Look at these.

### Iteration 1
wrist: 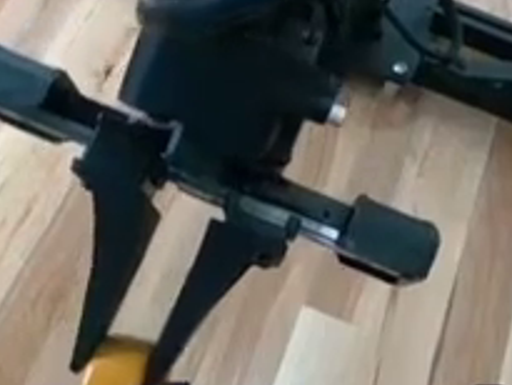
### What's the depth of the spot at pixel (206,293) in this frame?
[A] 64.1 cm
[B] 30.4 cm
B

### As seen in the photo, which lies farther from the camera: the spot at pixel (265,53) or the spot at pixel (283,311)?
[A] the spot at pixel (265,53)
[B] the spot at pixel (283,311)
B

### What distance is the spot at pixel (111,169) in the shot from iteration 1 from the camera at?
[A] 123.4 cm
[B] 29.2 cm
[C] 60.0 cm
B

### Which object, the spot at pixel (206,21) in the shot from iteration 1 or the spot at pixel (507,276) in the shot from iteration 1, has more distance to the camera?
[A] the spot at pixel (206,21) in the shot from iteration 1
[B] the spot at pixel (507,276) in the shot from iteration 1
B


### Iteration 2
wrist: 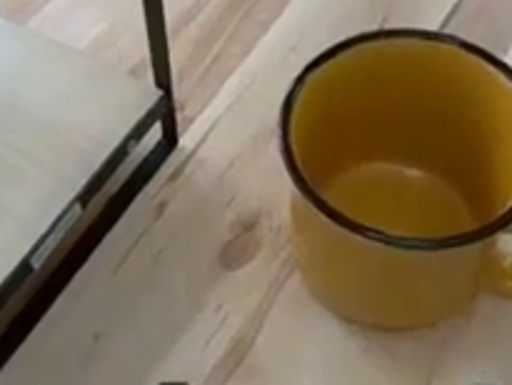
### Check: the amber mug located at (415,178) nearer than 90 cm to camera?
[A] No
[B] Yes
B


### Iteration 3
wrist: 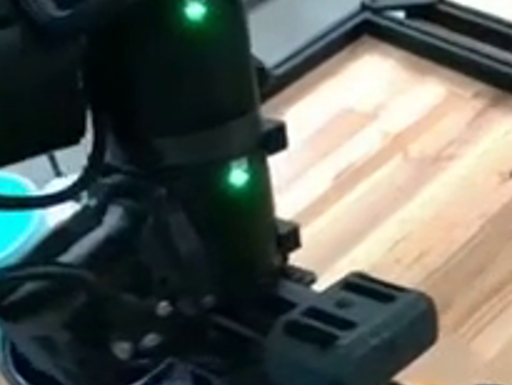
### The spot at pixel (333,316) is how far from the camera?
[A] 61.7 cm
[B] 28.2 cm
B

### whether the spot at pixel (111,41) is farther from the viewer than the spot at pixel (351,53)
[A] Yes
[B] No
B


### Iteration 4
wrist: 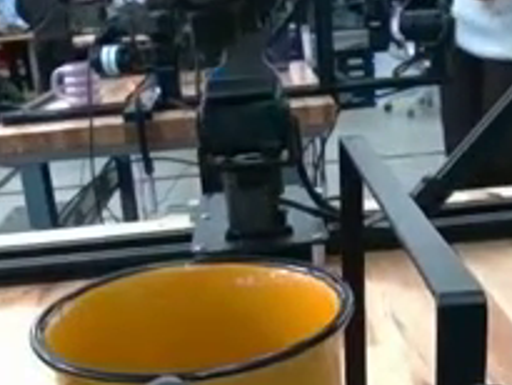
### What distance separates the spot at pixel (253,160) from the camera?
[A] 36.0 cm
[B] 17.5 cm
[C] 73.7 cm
C

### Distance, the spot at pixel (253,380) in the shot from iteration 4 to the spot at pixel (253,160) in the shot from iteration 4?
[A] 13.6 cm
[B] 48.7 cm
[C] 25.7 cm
B

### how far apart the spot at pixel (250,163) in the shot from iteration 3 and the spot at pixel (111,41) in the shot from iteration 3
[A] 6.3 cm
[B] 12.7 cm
A

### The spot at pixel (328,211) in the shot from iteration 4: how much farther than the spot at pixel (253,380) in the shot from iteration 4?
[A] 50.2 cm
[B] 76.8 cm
A

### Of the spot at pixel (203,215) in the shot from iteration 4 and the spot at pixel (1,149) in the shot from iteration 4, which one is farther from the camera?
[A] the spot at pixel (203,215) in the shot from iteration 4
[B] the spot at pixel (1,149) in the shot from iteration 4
B

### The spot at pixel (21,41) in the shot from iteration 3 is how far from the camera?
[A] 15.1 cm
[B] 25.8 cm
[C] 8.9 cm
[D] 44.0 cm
B

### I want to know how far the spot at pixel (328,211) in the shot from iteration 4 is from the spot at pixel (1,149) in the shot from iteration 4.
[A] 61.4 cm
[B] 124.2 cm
B

